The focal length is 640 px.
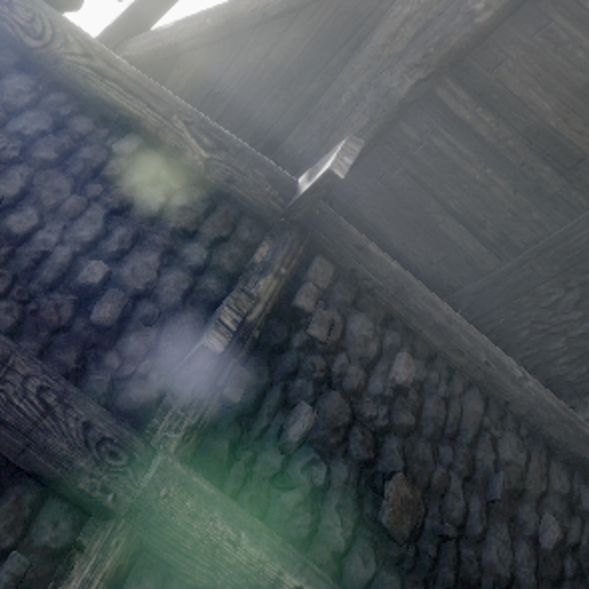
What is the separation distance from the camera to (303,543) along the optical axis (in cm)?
371

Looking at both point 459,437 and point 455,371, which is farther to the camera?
point 455,371

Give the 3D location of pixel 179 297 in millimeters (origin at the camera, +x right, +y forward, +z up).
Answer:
(-744, 4022, -14)

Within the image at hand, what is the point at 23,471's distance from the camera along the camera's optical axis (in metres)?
3.00

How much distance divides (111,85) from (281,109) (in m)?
4.03

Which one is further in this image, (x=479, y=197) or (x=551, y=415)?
(x=479, y=197)

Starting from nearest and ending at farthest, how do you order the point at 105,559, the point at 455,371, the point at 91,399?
the point at 105,559 < the point at 91,399 < the point at 455,371

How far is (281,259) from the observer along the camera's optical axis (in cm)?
453

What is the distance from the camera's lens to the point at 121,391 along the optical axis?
3.49 meters

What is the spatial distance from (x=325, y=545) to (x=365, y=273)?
198 cm

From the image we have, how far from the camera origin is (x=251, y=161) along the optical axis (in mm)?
4676

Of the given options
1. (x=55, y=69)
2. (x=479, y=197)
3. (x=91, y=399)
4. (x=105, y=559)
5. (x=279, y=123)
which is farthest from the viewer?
(x=279, y=123)

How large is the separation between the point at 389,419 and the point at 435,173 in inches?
157

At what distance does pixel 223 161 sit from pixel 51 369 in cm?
205

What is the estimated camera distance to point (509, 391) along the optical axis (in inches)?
209

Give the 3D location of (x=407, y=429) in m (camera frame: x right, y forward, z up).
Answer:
(0.71, 4.57, -0.89)

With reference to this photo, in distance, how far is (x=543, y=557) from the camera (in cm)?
489

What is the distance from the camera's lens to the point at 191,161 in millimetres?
4544

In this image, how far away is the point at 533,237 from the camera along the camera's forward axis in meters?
7.67

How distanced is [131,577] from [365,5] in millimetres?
6065

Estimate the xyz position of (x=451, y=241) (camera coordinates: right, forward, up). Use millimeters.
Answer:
(1815, 8217, 667)

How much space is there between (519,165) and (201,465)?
5.10 m

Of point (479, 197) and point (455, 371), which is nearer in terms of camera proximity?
point (455, 371)
